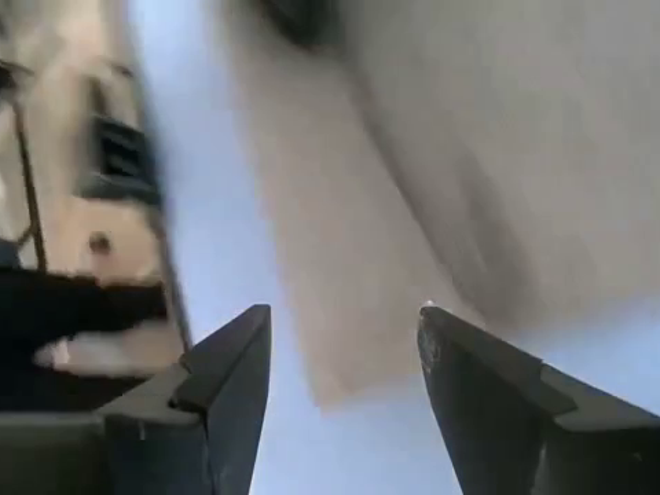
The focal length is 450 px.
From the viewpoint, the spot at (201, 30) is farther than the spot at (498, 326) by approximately 8 centimeters.
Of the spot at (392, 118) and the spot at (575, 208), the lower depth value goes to the spot at (575, 208).
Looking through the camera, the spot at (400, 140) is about 21 centimeters away.
